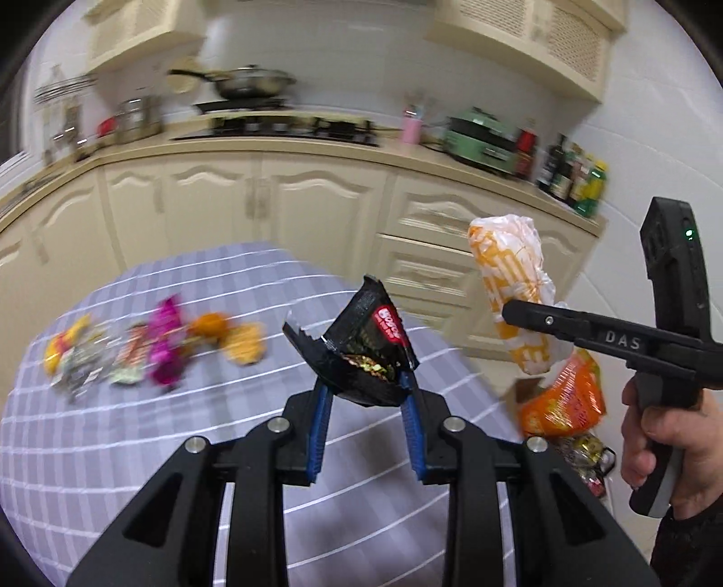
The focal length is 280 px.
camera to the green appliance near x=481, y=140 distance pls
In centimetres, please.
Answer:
73.5 centimetres
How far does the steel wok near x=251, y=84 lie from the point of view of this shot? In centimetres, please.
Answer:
71.9 centimetres
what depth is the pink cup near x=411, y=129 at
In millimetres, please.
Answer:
962 millimetres
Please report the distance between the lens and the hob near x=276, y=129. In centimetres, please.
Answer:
73.8 centimetres
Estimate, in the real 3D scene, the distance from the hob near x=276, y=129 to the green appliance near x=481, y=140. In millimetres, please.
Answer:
666 millimetres
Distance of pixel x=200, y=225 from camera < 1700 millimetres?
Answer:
yes
